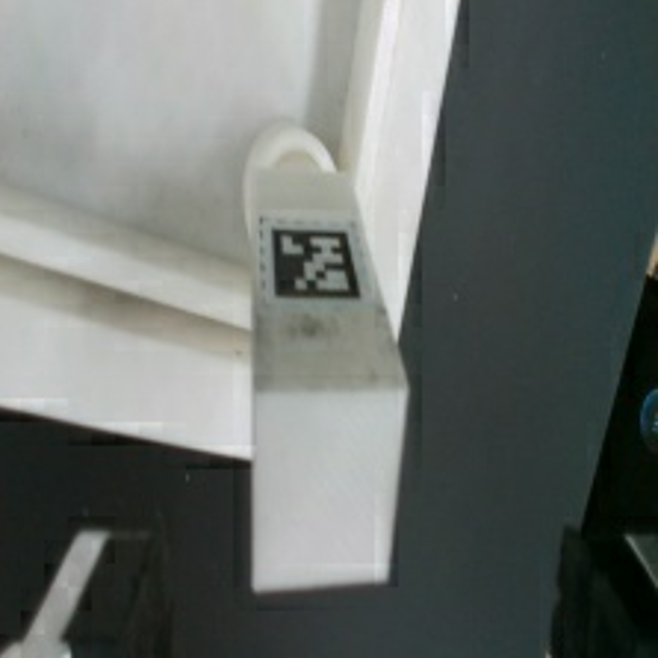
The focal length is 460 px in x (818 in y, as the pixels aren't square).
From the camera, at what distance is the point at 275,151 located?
150 mm

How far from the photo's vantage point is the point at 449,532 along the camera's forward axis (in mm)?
240

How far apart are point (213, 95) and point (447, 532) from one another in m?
0.16

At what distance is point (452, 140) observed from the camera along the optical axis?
0.662 ft

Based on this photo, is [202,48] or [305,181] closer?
[305,181]

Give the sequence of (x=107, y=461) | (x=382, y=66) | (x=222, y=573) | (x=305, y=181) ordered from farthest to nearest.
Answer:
(x=222, y=573), (x=107, y=461), (x=382, y=66), (x=305, y=181)

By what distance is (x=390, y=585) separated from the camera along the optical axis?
236 mm

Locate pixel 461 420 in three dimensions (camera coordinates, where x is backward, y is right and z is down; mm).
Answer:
(-229, 65, 25)

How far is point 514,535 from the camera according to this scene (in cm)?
25.2

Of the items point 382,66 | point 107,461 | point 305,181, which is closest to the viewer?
point 305,181

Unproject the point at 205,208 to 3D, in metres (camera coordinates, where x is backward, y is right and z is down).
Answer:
(-0.172, -0.046, -0.025)

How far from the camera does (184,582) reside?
205 millimetres

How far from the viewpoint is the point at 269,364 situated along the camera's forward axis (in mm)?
90

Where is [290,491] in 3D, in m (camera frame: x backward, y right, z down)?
(-0.091, -0.007, 0.018)

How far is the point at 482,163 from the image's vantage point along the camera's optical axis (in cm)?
20.7

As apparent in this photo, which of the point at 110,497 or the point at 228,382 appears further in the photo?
the point at 110,497

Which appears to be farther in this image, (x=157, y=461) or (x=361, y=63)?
(x=157, y=461)

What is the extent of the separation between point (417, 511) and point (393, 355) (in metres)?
0.15

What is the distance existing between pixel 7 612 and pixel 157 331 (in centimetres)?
10.2

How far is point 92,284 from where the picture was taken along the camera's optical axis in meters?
0.15

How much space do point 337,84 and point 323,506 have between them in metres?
0.11

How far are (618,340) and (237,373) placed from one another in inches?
8.07

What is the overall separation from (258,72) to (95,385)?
0.08 m
